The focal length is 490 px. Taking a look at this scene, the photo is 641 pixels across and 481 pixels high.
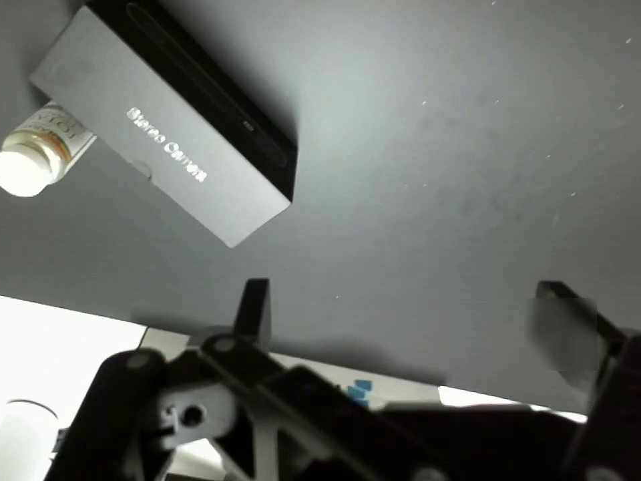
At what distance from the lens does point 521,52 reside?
0.422 m

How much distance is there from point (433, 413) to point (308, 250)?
468 mm

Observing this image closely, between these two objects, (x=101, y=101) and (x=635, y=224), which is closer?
(x=101, y=101)

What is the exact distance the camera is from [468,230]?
539 millimetres

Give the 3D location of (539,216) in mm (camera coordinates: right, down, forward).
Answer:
(233, -26, 526)

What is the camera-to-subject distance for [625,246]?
1.801ft

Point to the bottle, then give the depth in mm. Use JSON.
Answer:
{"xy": [46, 144], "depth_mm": 398}

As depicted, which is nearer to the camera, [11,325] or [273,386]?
[273,386]

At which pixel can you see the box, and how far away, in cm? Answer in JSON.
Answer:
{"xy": [163, 126], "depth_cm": 36.7}

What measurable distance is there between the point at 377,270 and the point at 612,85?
29.3 centimetres

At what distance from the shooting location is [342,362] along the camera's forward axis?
685 millimetres

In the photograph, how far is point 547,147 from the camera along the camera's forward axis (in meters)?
0.476

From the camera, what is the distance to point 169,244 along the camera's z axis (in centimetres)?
56.2

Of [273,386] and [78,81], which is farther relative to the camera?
[78,81]

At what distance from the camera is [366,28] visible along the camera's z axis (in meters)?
0.414

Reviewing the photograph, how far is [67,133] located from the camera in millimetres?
419

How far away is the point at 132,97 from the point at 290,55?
0.145 meters

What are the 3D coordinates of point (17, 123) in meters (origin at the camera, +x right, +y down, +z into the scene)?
(-0.295, -0.114, 0.474)

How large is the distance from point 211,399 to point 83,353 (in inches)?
26.48
